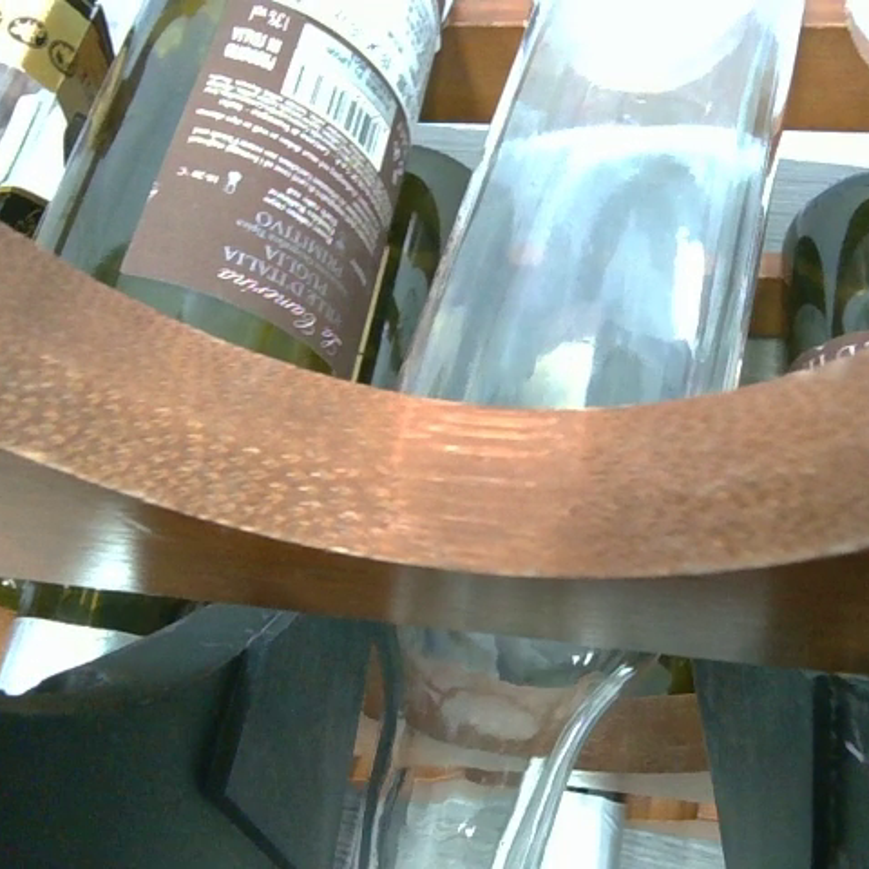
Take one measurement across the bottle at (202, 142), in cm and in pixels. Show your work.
True size ≈ 7.3 cm
Opposite edges: (91, 116), (397, 189)
Size in pixels = √((397 − 91)² + (189 − 116)²) = 315 px
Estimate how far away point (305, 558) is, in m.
0.06
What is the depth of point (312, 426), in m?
0.06
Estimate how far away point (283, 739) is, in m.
0.09
